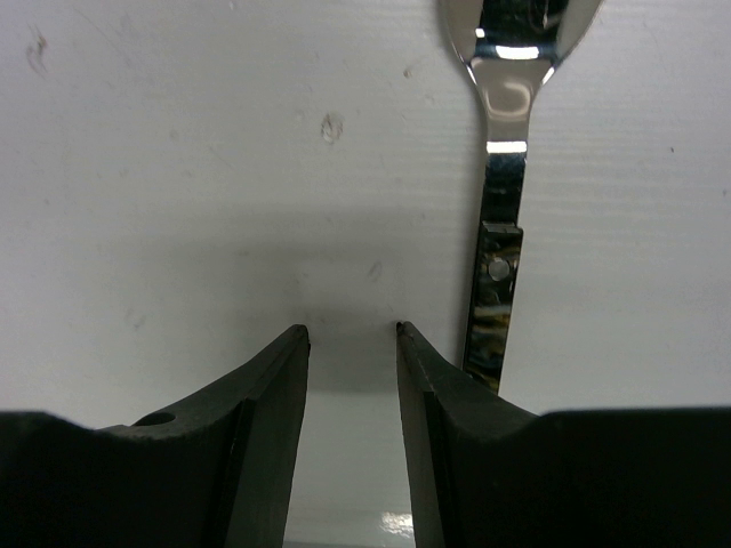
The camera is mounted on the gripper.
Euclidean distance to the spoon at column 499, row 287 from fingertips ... 50 millimetres
